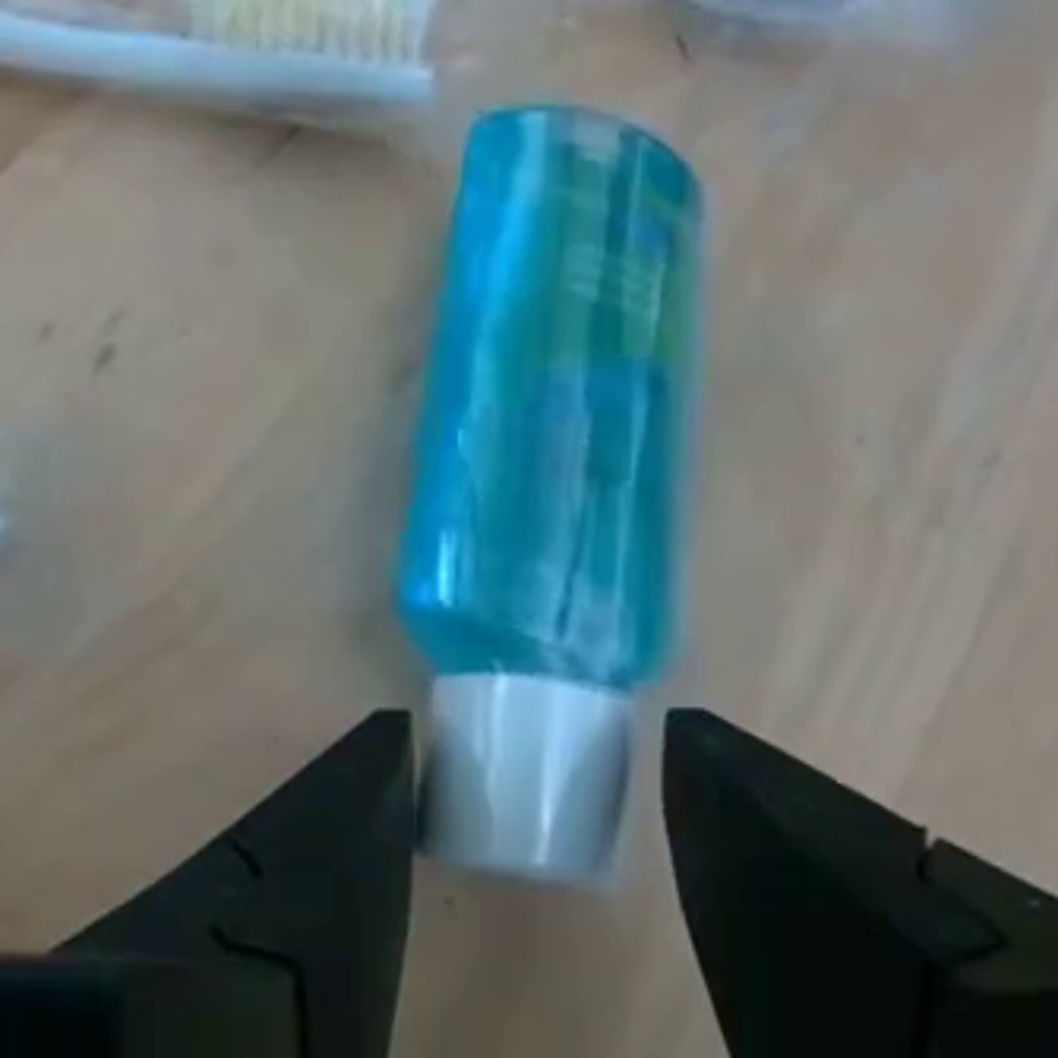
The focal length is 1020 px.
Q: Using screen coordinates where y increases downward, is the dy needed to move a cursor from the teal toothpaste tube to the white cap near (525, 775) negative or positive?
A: positive
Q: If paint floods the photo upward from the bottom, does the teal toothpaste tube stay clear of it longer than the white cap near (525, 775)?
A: yes
